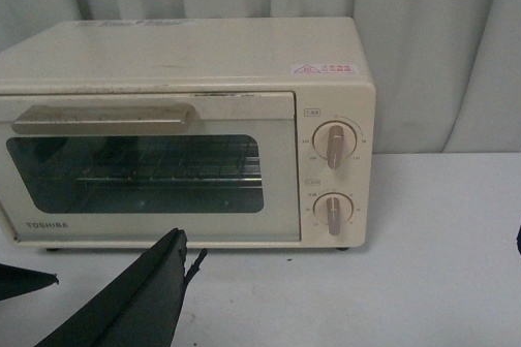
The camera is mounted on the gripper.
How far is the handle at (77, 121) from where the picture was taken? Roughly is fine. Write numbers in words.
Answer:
Thirty-one centimetres
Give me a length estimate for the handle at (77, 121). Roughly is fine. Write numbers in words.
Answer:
Thirteen centimetres
